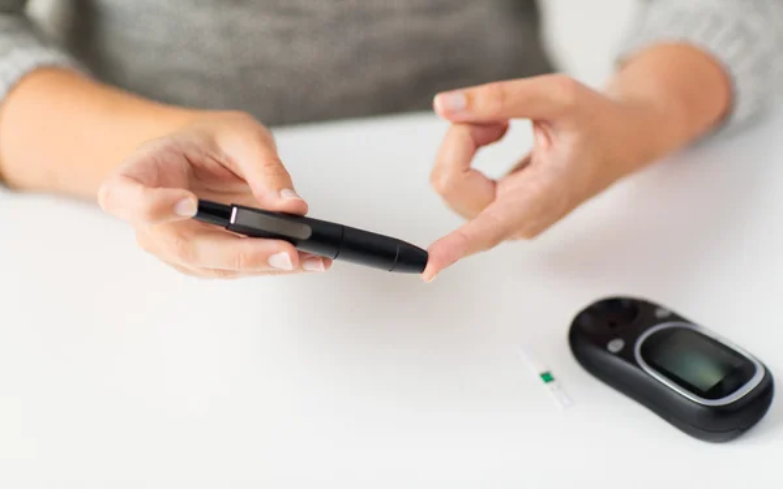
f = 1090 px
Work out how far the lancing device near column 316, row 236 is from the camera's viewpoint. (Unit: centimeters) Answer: 45.8 cm
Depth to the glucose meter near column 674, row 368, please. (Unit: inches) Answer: 18.9 in
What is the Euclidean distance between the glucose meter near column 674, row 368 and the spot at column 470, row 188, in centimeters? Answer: 13.4 cm
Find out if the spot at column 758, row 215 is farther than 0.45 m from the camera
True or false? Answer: true
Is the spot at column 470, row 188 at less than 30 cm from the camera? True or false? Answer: false
